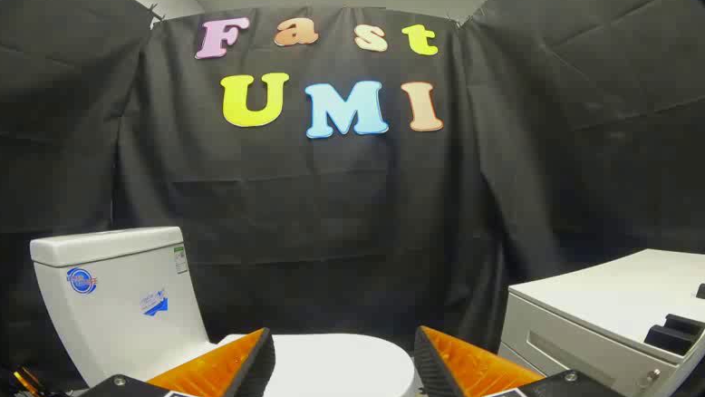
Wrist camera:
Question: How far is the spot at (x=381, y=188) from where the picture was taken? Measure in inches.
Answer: 46.5 inches

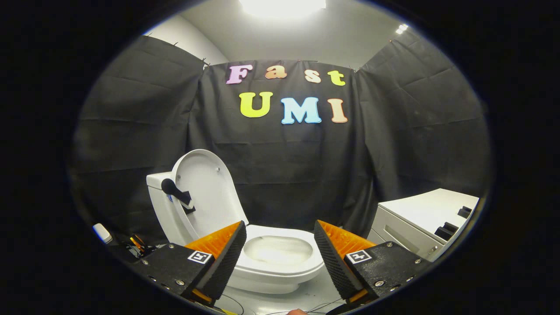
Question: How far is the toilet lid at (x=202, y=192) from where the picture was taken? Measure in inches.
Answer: 17.5 inches

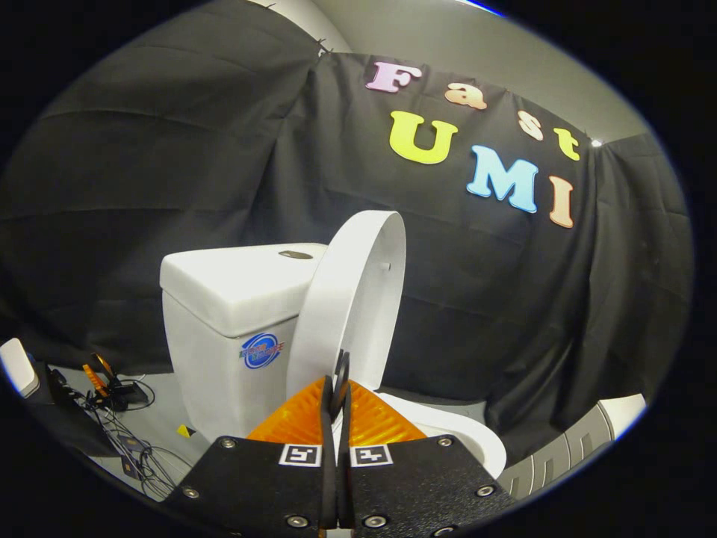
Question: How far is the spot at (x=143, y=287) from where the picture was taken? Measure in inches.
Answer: 22.6 inches

